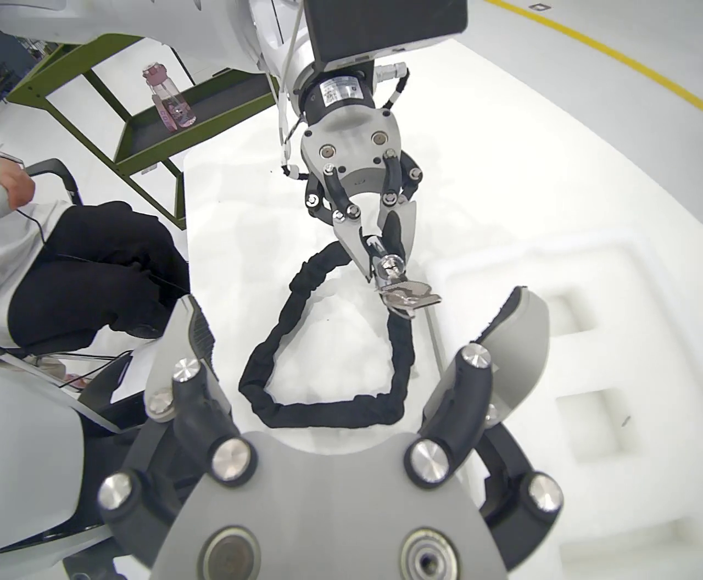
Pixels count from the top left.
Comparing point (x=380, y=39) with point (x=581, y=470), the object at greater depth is point (x=581, y=470).
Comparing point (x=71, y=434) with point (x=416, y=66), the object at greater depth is point (x=416, y=66).
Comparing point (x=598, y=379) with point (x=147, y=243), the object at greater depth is point (x=147, y=243).
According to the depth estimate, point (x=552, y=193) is 30.1 centimeters from the camera.
